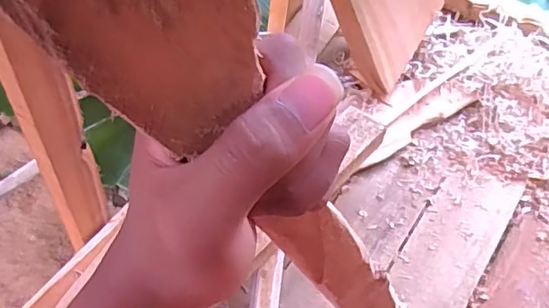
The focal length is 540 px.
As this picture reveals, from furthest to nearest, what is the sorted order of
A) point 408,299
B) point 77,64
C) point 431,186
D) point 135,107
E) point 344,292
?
point 431,186 → point 408,299 → point 344,292 → point 135,107 → point 77,64

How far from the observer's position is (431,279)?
0.632 meters

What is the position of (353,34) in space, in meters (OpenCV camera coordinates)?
(0.096, -0.149, 0.672)

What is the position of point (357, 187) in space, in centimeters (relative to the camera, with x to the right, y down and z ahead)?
(10.1, 4.0, 68.9)

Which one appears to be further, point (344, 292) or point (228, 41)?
point (344, 292)

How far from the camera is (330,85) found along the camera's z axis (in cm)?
16.1

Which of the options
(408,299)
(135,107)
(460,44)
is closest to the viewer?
(135,107)

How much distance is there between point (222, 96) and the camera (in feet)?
0.519

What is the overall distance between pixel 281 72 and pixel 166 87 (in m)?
0.043

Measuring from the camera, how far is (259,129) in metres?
0.153

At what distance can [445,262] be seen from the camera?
2.119 ft

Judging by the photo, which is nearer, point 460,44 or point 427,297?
point 427,297

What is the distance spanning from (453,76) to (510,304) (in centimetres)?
31.0

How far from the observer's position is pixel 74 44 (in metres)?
0.114

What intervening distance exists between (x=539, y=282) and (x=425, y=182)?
0.526 ft

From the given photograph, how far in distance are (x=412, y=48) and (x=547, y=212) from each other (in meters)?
0.269

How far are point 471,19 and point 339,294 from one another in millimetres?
634

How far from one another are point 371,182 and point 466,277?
14.8 cm

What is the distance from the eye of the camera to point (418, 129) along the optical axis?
74.3 cm

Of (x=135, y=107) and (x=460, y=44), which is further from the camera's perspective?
(x=460, y=44)

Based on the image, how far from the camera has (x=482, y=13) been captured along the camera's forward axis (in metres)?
0.847

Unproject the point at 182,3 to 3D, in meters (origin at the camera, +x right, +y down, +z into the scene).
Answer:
(-0.022, -0.036, 0.124)

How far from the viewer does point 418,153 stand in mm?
729
